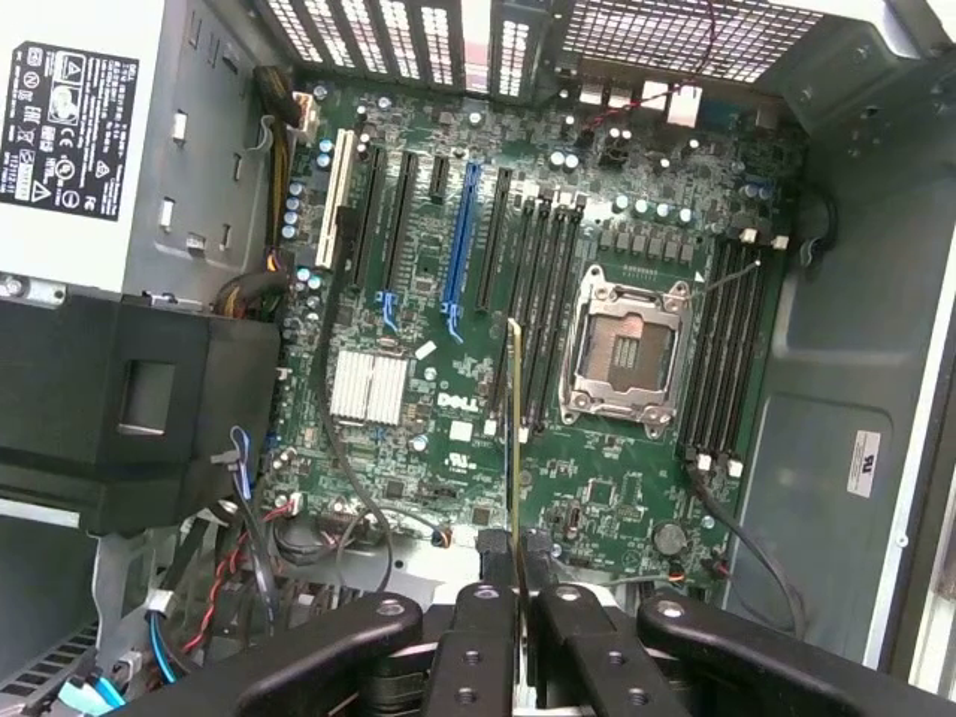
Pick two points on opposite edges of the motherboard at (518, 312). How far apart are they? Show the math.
Physical size ~ 30.8 cm
Edge pixels: (297, 274), (765, 355)
Size in pixels = sqrt((765 - 297)**2 + (355 - 274)**2) = 475 px
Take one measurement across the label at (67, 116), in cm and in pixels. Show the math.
Physical size ~ 6.5 cm
Edge pixels: (54, 210), (77, 49)
Size in pixels = sqrt((77 - 54)**2 + (210 - 49)**2) = 163 px
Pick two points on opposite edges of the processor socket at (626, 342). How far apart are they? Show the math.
Physical size ~ 8.5 cm
Edge pixels: (614, 417), (635, 287)
Size in pixels = sqrt((635 - 614)**2 + (417 - 287)**2) = 132 px
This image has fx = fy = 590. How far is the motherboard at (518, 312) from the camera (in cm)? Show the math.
Depth = focal length * physical size / size in pixels = 590 * 30.8 / 475 = 38.3 cm
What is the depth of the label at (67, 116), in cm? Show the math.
Depth = focal length * physical size / size in pixels = 590 * 6.5 / 163 = 23.5 cm
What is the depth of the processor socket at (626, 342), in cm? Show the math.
Depth = focal length * physical size / size in pixels = 590 * 8.5 / 132 = 38.0 cm
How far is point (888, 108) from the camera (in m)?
0.28
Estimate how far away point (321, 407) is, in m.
0.38
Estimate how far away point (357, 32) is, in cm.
31.8
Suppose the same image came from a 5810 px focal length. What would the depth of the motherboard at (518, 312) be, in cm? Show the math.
Depth = focal length * physical size / size in pixels = 5810 * 30.8 / 475 = 376.7 cm
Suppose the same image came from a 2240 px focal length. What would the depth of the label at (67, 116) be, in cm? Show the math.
Depth = focal length * physical size / size in pixels = 2240 * 6.5 / 163 = 89.3 cm
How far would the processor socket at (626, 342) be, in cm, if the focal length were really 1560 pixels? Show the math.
Depth = focal length * physical size / size in pixels = 1560 * 8.5 / 132 = 100.5 cm
